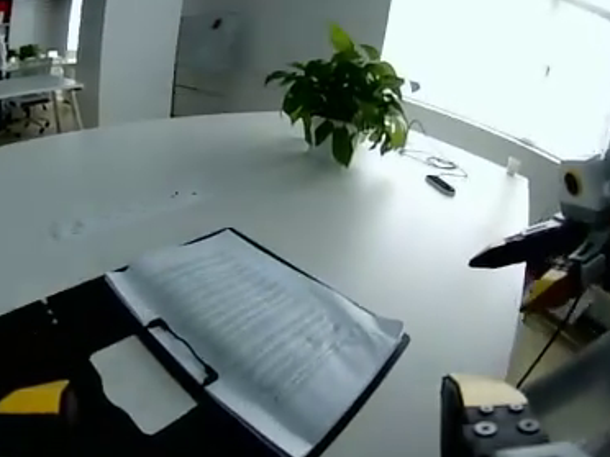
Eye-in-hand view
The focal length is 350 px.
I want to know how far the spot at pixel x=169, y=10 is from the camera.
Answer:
2336 mm
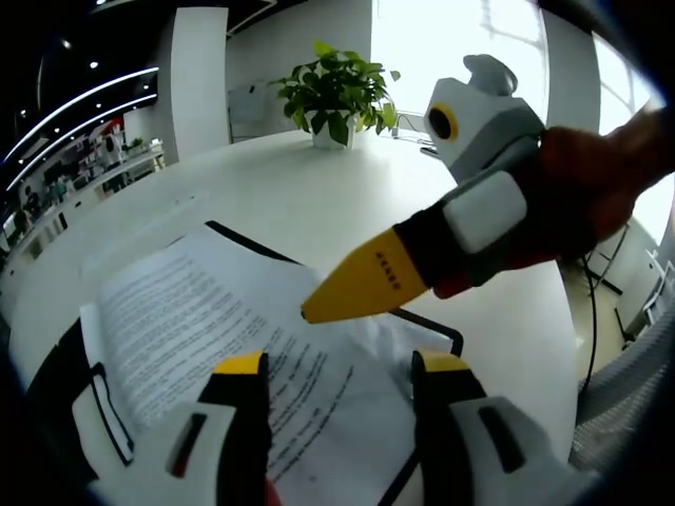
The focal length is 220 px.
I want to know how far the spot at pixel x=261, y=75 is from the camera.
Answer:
2127 mm
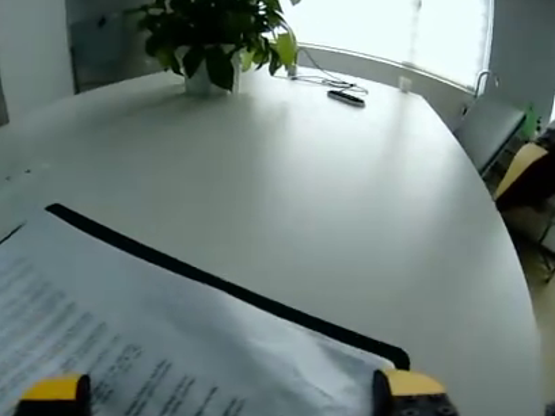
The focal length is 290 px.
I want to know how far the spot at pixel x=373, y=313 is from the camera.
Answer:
159 mm
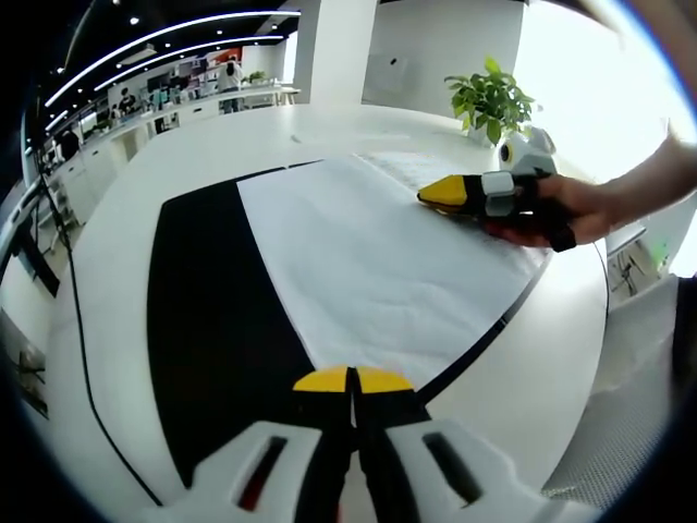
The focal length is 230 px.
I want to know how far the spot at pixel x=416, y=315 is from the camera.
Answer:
150 mm
